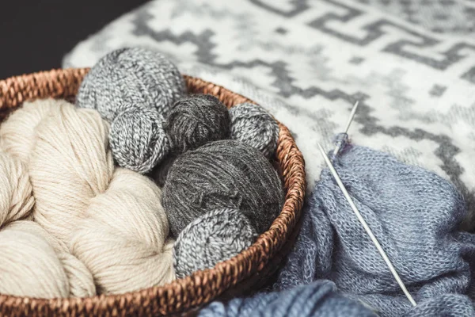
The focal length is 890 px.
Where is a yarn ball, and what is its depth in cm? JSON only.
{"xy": [222, 185], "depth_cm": 77.7}
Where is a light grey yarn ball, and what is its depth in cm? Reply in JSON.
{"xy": [131, 82], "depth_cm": 86.3}
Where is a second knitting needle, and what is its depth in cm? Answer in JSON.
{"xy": [366, 226], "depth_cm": 78.0}
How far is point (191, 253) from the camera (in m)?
0.730
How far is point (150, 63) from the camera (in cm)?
87.8
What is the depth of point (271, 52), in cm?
116.9
